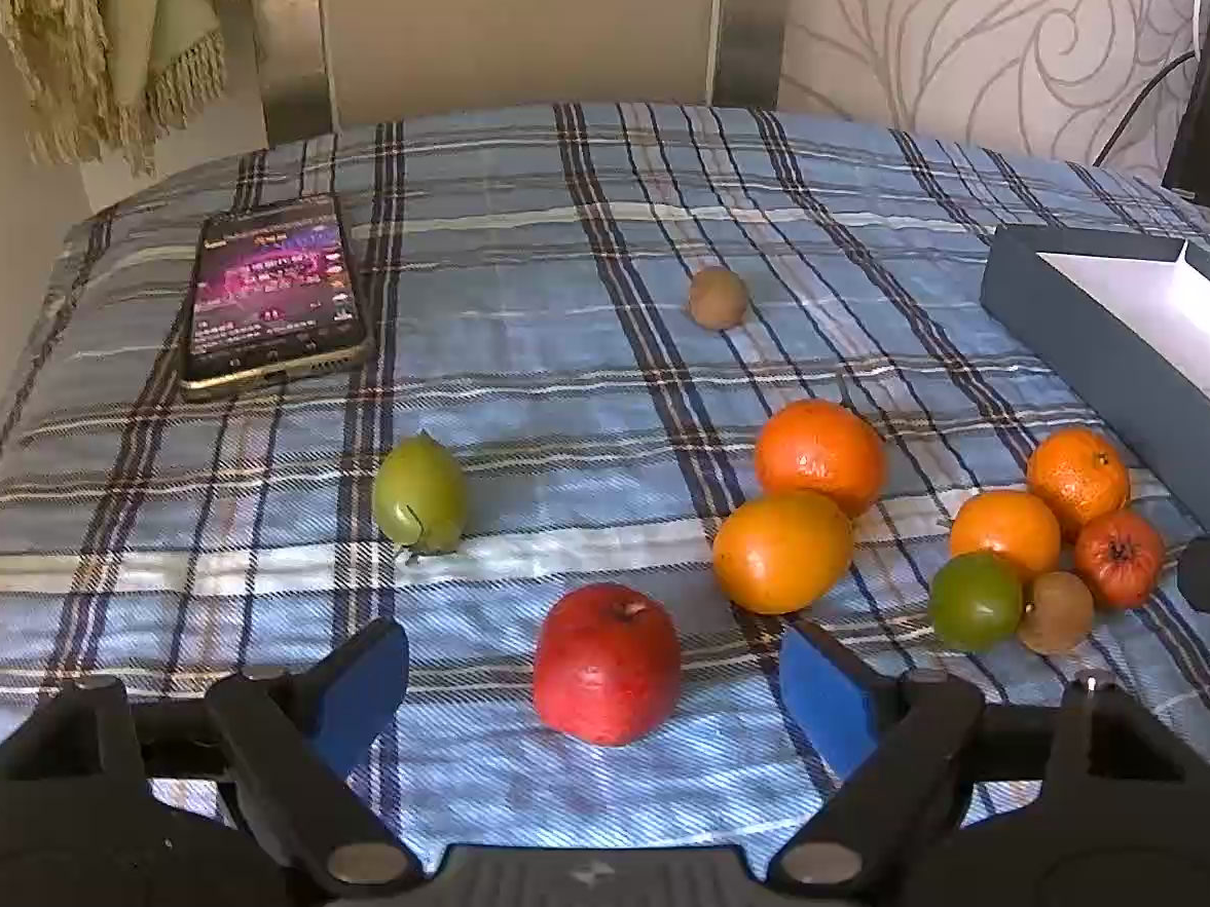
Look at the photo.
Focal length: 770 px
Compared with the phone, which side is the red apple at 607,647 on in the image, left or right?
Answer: Right
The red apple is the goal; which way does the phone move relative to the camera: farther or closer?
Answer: Closer
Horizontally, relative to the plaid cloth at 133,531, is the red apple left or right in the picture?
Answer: Right
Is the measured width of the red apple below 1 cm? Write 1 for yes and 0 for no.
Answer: 0
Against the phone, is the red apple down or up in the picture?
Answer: Down
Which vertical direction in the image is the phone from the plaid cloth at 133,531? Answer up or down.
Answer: Up
